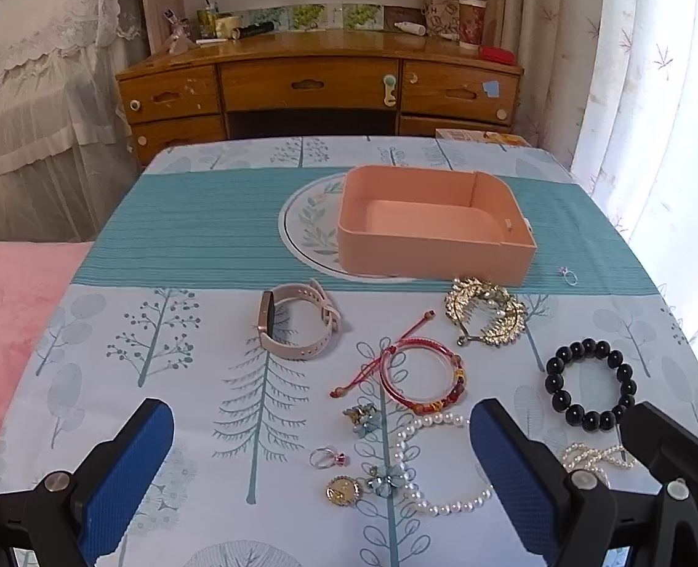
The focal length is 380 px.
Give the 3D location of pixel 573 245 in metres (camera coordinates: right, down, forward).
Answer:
(0.256, -0.044, 0.375)

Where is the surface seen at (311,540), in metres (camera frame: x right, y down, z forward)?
(-0.019, 0.146, 0.179)

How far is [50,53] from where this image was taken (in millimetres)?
753

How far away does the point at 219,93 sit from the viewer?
2.995 feet

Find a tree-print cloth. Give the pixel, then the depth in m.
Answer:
(247, 518), 0.185 m

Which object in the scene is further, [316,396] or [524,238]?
[524,238]

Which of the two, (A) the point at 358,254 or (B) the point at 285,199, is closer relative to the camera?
(A) the point at 358,254

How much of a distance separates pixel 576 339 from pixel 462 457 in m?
0.154

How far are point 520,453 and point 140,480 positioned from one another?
9.8 cm

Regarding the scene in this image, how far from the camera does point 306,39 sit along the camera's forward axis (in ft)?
3.298

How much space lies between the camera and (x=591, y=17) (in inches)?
21.16

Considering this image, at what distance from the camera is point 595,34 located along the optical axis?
54.8 cm

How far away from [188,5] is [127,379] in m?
1.529

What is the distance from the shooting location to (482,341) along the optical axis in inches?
11.08

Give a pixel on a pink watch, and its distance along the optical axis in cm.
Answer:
[295,321], 29.5 cm

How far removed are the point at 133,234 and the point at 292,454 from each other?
0.308 meters

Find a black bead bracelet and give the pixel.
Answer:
(589, 386)

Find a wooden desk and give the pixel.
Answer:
(320, 80)

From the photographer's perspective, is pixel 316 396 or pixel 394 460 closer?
pixel 394 460

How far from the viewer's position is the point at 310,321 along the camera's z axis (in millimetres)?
295

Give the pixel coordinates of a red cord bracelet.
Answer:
(418, 373)

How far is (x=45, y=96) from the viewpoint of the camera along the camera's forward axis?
0.775 m

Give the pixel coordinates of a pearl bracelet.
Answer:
(447, 466)
